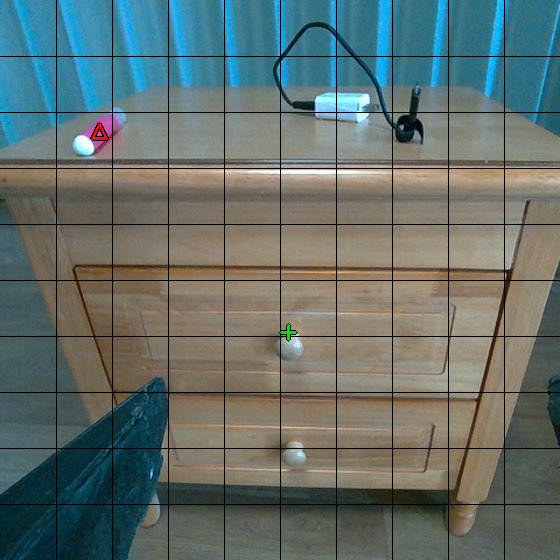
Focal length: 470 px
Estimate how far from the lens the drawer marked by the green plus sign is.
About 423 mm from the camera.
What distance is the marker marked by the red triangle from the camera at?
Close to 383 mm.
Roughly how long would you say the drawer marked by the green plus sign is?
That's around 367 mm.
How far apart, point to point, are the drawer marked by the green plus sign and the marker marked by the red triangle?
234 mm or so.
